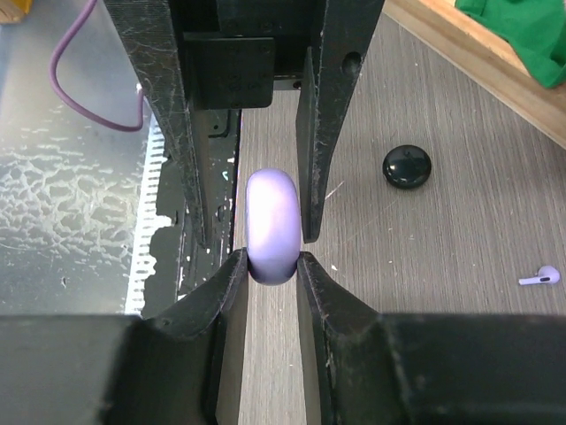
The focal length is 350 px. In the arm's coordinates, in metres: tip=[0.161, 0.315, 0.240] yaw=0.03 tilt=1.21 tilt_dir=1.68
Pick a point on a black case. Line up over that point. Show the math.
Black case: at (407, 167)
Where the gripper would land: (273, 258)
Error right in the picture ~ 0.098 m
Error up in the picture ~ 0.131 m
Picture right, in the arm's axes = (cos(yaw), sin(yaw)) = (cos(0.03), sin(0.03)) = (1.000, 0.030)
Picture up, in the arm's axes = (-sin(yaw), cos(yaw)) = (-0.030, 1.000)
Move = error right * picture right + error up * picture up = 0.098 * (1.000, 0.030) + 0.131 * (-0.030, 1.000) = (0.094, 0.134) m
New position = tip + move = (0.161, 0.315) + (0.094, 0.134) = (0.255, 0.449) m
Length of the move = sqrt(0.094**2 + 0.134**2) = 0.164 m
Lined up before moving (within 0.02 m)? 0.164 >= 0.02, so no
